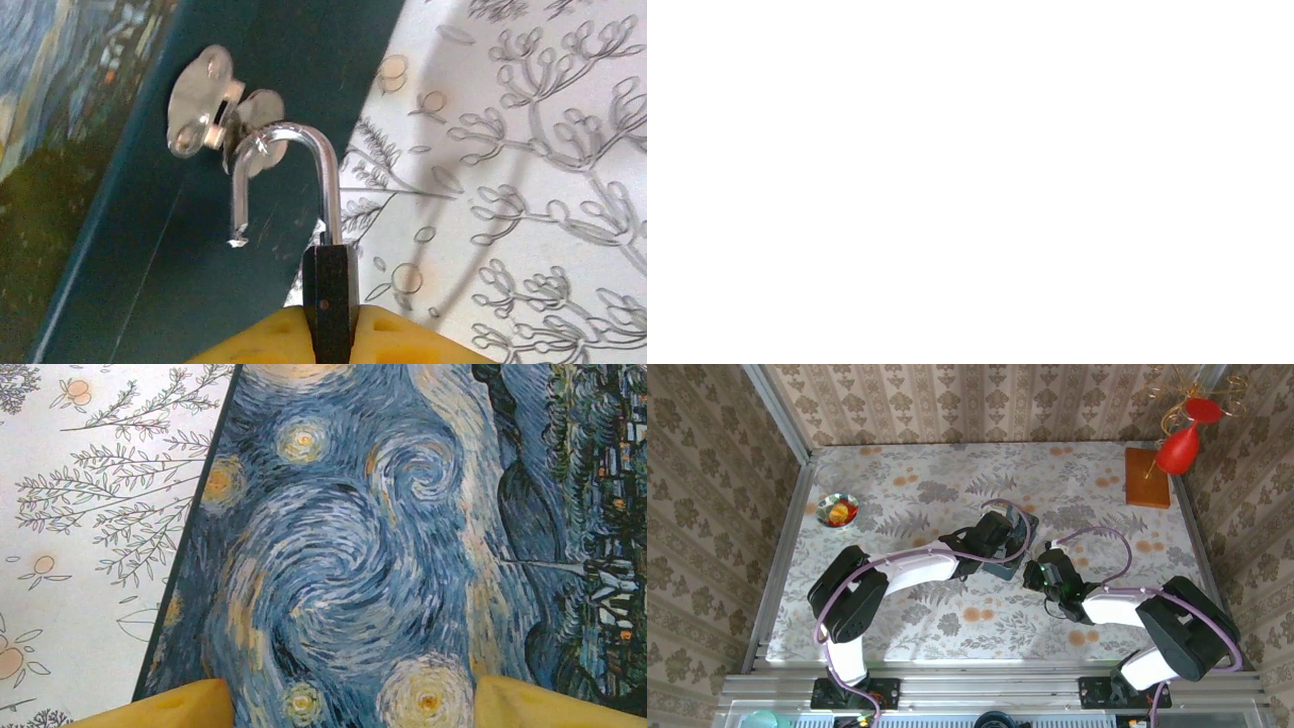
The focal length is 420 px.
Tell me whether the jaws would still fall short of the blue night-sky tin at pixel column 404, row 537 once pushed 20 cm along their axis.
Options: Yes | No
No
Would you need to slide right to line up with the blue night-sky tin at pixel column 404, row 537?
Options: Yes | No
Yes
